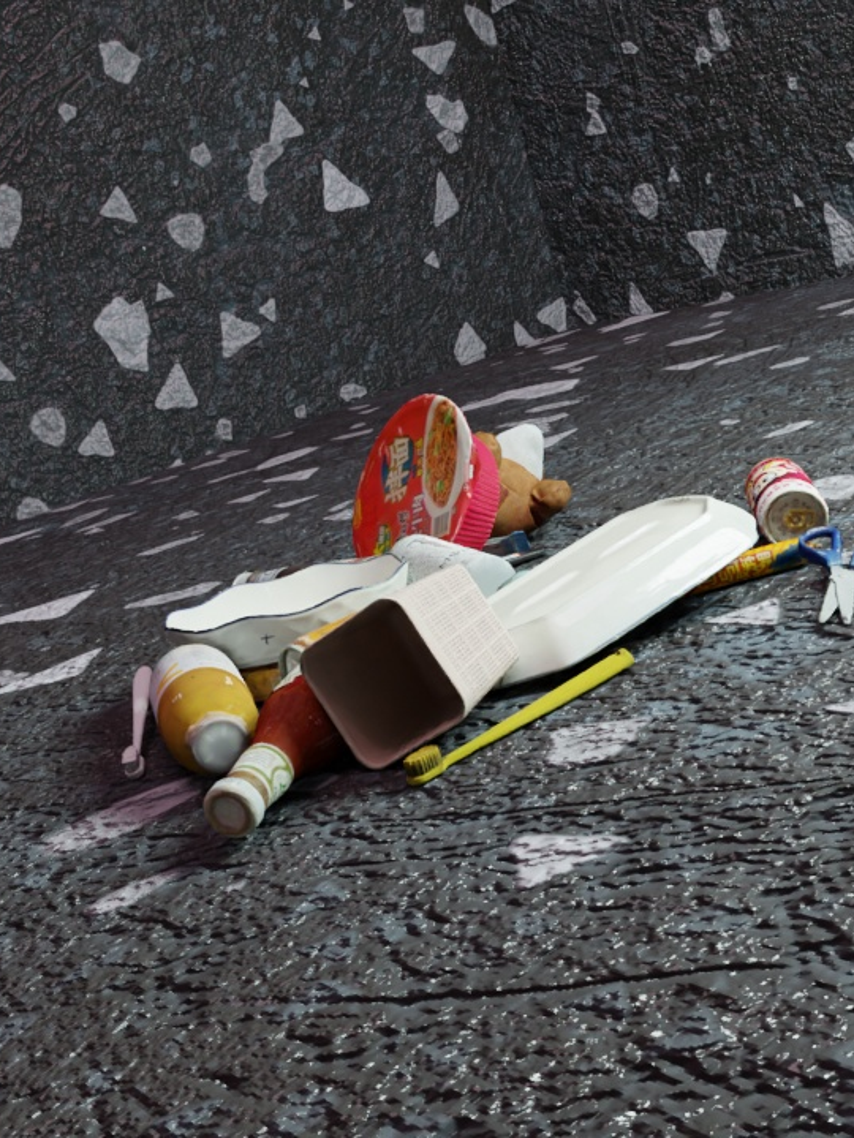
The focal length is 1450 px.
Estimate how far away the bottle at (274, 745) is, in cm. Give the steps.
Edge pixels: (204, 814), (324, 709)
Actual size ≈ 10.1 cm
Apparent size = sqrt((324 - 204)^2 + (814 - 709)^2) = 159 px
Depth = focal length * actual size / apparent size = 1450 * 10.1 / 159 = 92.1 cm
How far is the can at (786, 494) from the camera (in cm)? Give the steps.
Edge pixels: (768, 457), (800, 535)
Actual size ≈ 6.8 cm
Apparent size = sqrt((800 - 768)^2 + (535 - 457)^2) = 84 px
Depth = focal length * actual size / apparent size = 1450 * 6.8 / 84 = 117.4 cm
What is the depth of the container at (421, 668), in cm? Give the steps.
Edge pixels: (328, 718), (496, 613)
Actual size ≈ 12.7 cm
Apparent size = sqrt((496 - 328)^2 + (718 - 613)^2) = 198 px
Depth = focal length * actual size / apparent size = 1450 * 12.7 / 198 = 93.0 cm
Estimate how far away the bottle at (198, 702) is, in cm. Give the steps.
Edge pixels: (203, 644), (203, 775)
Actual size ≈ 9.2 cm
Apparent size = 775 - 644 = 131 px
Depth = focal length * actual size / apparent size = 1450 * 9.2 / 131 = 101.8 cm
